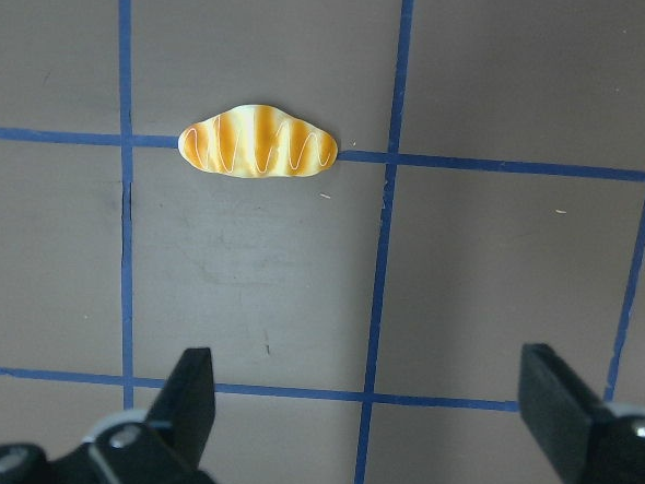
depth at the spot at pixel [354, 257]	19 in
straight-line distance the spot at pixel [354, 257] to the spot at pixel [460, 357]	6 in
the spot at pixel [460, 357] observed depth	20 in
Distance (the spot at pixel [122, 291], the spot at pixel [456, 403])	14 in
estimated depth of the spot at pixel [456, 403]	20 in
